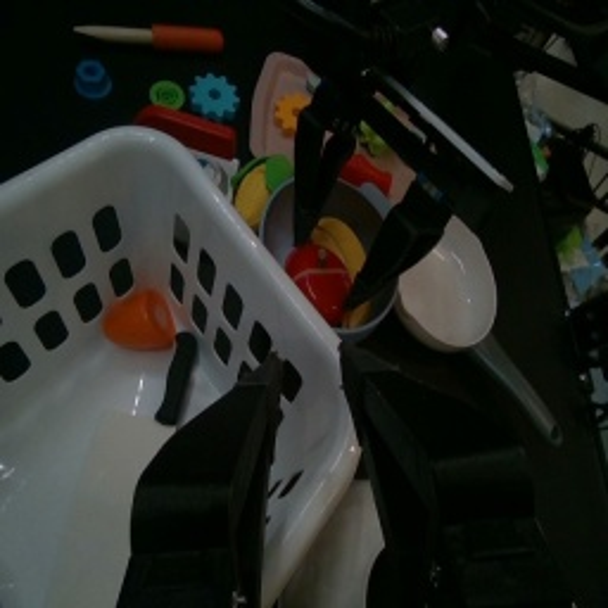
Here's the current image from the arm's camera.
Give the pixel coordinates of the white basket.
(98, 179)
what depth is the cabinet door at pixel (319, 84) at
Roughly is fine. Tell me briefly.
I don't see any cabinet door in this image.
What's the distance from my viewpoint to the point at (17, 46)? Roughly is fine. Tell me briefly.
Around 43 cm.
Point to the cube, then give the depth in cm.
I can't tell, because I don't see any cube.
